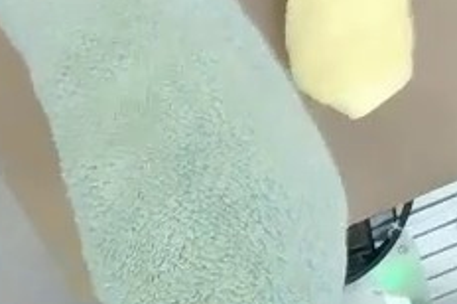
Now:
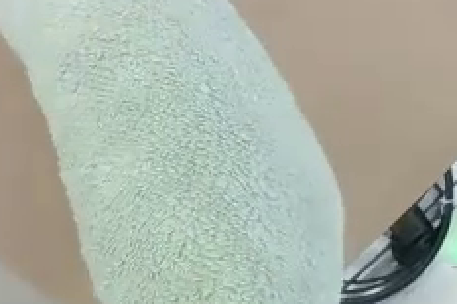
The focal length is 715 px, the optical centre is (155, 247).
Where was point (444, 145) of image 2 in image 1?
[437, 168]
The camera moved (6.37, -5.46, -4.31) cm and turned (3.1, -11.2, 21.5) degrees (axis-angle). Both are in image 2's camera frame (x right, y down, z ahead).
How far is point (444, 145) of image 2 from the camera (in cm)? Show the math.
In image 1: (437, 168)
Lens distortion: too large to triangulate
Depth by eye ≈ 56.6 cm
